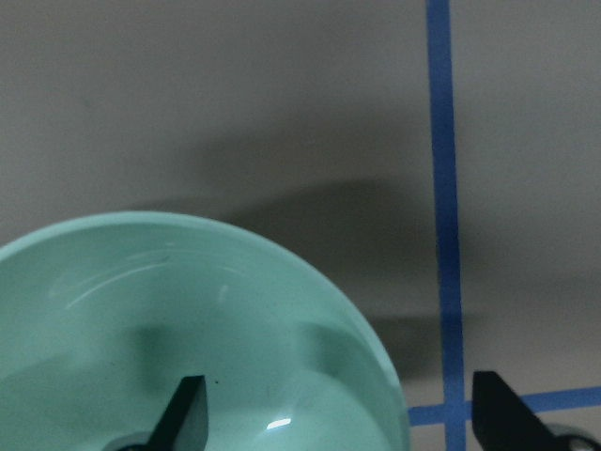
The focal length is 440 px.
What is the separation between the fingertips and the green bowl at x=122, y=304?

Around 0.091 meters, I'd say.

